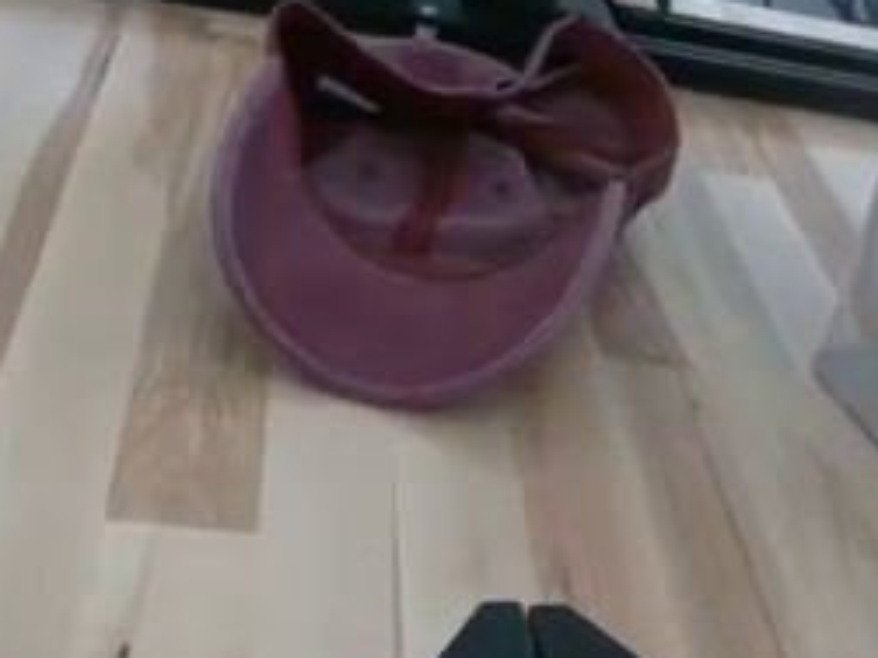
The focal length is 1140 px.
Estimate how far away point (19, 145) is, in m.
0.49
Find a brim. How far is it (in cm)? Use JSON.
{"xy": [393, 337], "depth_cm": 42.3}
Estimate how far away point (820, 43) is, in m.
0.74
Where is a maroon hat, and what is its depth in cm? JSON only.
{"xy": [432, 180], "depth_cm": 50.4}
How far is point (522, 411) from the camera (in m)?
0.42
